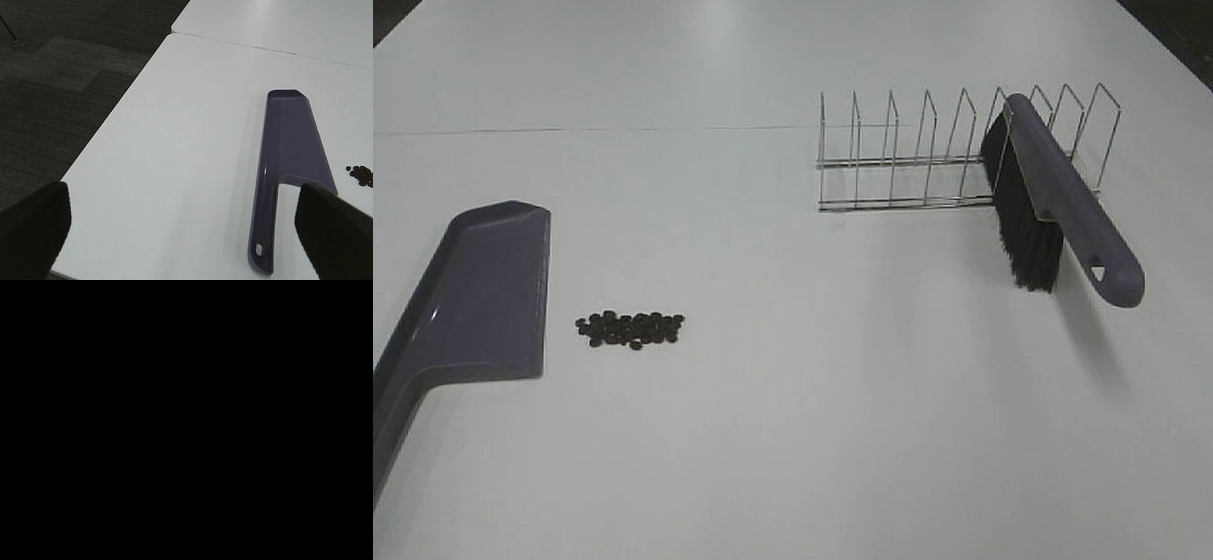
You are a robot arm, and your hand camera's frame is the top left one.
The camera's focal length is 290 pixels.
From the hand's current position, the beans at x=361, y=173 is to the right.
